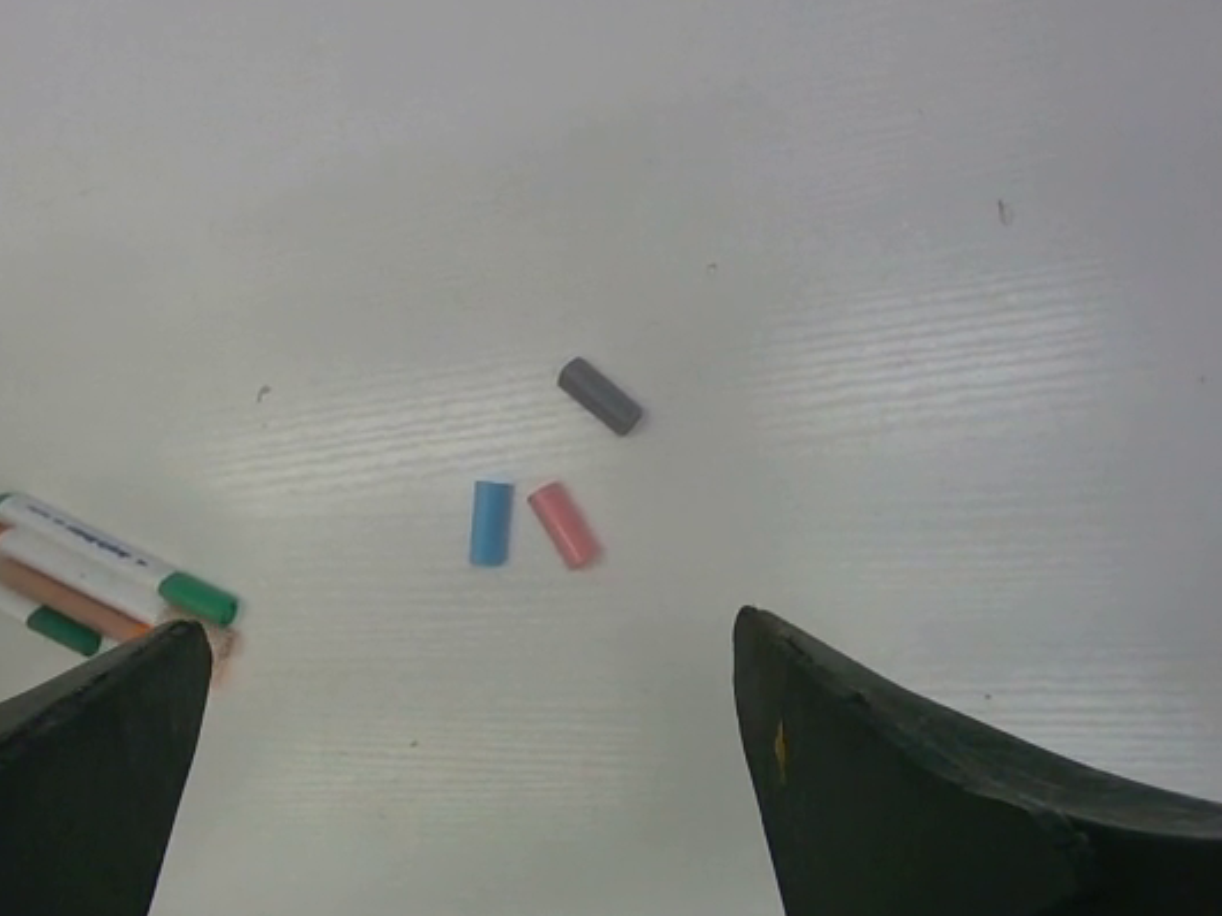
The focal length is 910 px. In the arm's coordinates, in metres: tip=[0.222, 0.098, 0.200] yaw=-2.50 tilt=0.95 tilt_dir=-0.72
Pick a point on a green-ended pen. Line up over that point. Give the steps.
Green-ended pen: at (196, 594)
Spot straight below the gripper: (633, 593)
Gap right in the image ≈ -0.171 m
Gap up in the image ≈ 0.000 m
Image right, in the arm's axes = (cos(yaw), sin(yaw)) = (cos(-2.50), sin(-2.50)) = (-0.801, -0.598)
Image up, in the arm's axes = (-sin(yaw), cos(yaw)) = (0.598, -0.801)
Move = gap right × image right + gap up × image up = -0.171 × (-0.801, -0.598) + 0.000 × (0.598, -0.801) = (0.137, 0.102) m
Goal = tip + move = (0.222, 0.098) + (0.137, 0.102) = (0.359, 0.200) m
Distance to move = √(0.137² + 0.102²) = 0.171 m
Already lined up (within 0.02 m)? 0.171 ≥ 0.02, so no
